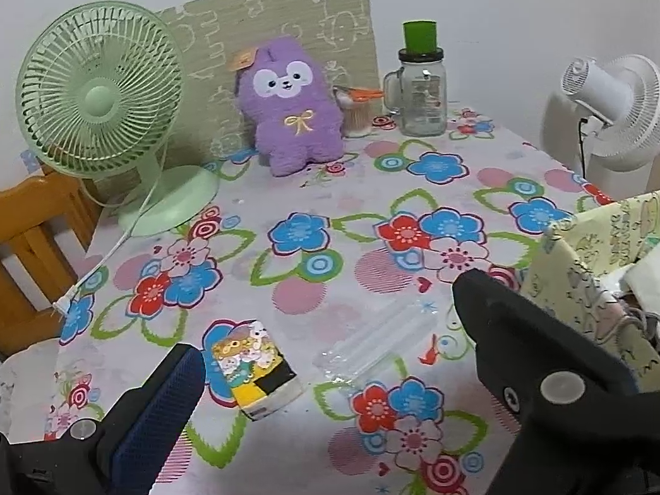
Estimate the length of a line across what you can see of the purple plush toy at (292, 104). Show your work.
True size ≈ 12.4 cm
Edge pixels: (253, 120), (328, 90)
Apparent size = √((328 - 253)² + (120 - 90)²) = 81 px
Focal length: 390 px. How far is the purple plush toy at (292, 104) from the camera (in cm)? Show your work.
Depth = focal length · true size / apparent size = 390 · 12.4 / 81 = 59.7 cm
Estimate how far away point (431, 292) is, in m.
0.365
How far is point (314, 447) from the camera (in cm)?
25.6
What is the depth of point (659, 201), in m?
0.286
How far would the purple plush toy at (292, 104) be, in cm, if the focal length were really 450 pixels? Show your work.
Depth = focal length · true size / apparent size = 450 · 12.4 / 81 = 68.9 cm
